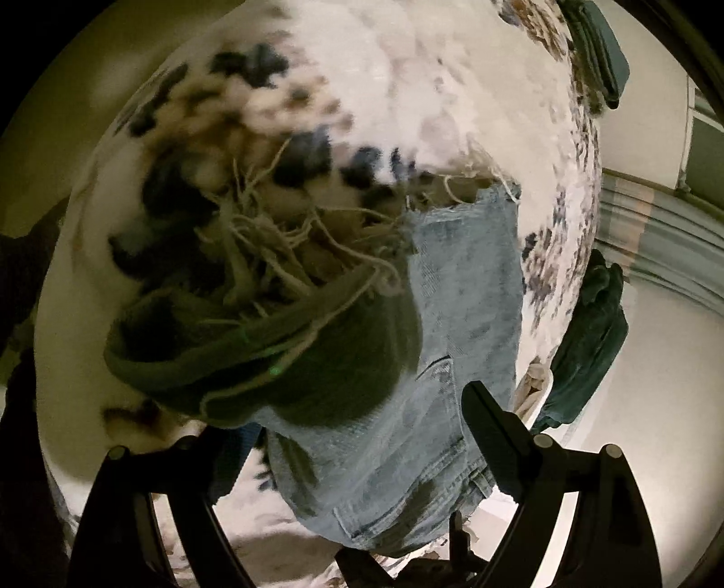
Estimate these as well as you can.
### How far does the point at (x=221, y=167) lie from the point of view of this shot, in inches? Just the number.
3

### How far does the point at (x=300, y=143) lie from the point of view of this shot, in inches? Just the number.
4

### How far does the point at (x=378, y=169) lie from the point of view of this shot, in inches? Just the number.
5

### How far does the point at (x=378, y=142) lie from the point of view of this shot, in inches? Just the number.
5

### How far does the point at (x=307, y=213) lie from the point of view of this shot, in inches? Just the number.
5

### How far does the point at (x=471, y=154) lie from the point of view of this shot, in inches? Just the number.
7

